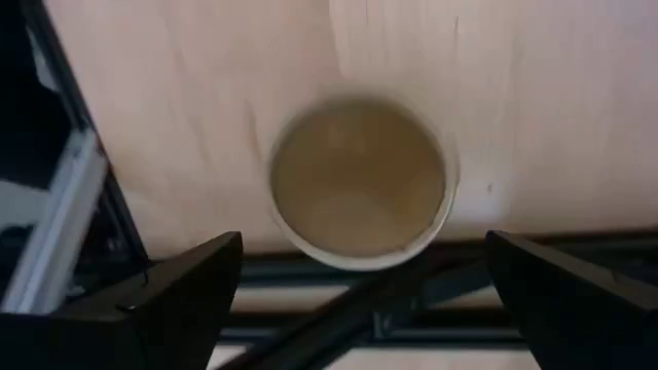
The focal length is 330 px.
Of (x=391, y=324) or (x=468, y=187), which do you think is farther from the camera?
(x=468, y=187)

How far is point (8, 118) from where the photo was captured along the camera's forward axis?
0.839ft

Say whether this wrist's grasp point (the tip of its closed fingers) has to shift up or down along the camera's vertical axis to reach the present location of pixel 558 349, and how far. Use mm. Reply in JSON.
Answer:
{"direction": "down", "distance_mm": 20}

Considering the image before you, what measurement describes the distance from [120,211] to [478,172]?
26.1 cm

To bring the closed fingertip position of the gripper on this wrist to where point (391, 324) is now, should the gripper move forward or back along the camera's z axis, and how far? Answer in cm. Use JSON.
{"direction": "forward", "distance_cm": 5.9}

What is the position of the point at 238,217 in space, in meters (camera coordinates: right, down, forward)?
(-0.067, 0.022, 0.238)

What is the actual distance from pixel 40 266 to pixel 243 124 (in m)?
0.152

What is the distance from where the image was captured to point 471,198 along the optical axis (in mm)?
197

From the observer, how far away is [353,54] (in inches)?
7.25

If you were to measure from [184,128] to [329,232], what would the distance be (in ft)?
0.539

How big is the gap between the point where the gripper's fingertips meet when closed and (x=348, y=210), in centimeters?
1.3

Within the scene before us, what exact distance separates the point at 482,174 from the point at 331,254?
12.9cm

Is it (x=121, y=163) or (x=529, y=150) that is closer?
(x=529, y=150)

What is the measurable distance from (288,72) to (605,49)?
162mm

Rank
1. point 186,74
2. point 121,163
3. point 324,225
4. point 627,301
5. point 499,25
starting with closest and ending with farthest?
point 627,301 → point 324,225 → point 499,25 → point 186,74 → point 121,163

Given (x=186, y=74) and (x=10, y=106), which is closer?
(x=186, y=74)

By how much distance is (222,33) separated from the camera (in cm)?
19.5

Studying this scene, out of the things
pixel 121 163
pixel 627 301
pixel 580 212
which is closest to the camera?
pixel 627 301

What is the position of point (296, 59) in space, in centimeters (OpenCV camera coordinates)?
(-2.0, -7.4, 19.1)

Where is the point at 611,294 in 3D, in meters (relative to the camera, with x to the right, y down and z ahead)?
(0.054, 0.021, 0.064)

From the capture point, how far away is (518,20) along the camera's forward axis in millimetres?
162

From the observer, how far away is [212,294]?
3.37 inches

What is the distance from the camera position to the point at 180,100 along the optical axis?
21.6 cm

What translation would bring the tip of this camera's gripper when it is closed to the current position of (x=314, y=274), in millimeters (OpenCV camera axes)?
(-22, 41, 113)

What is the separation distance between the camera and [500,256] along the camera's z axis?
0.320 ft

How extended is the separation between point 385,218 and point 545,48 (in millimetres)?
135

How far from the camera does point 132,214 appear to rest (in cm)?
25.8
